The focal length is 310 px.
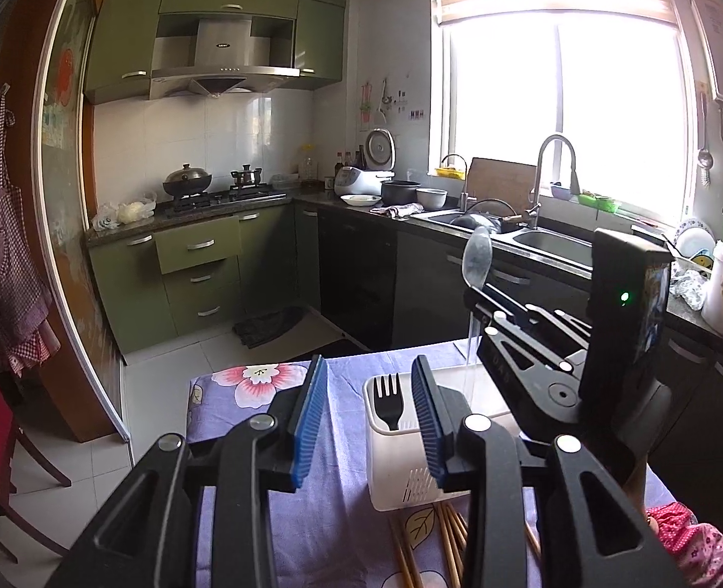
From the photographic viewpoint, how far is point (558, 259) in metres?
0.771

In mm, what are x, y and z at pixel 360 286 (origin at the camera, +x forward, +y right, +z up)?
(1512, -3, 37)

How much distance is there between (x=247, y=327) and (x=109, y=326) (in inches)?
35.59

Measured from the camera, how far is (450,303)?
3.551 feet

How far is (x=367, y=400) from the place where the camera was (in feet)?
0.740

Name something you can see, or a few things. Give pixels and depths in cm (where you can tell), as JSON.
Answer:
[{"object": "black plastic fork", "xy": [389, 401], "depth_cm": 25.5}, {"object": "purple floral tablecloth", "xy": [321, 538], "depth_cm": 23.8}, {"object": "white utensil holder", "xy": [402, 466], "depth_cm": 22.0}, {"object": "sink", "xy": [546, 241], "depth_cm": 108.6}, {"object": "spoon", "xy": [477, 256]}]

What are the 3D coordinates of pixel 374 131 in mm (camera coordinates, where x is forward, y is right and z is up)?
(1627, 69, 952)

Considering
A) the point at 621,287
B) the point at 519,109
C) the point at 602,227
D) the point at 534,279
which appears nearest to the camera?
the point at 621,287

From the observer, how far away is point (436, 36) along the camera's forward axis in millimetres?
1303

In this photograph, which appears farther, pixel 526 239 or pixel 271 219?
pixel 271 219

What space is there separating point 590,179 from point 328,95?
74.47 inches

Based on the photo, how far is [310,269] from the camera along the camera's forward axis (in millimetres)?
1867

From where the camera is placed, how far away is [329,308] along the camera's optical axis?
6.026ft

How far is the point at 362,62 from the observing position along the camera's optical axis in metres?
1.730

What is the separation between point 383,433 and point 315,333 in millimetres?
1704

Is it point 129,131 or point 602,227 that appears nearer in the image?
point 602,227

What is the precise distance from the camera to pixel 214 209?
1.490 meters

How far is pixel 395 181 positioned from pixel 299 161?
1.085 m
